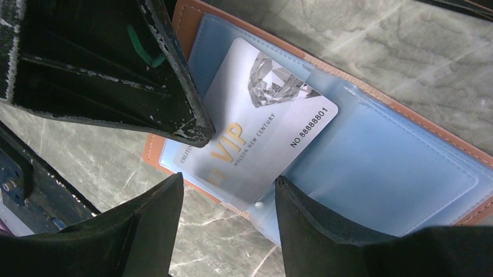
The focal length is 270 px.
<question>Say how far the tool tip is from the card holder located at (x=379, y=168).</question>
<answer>3 in</answer>
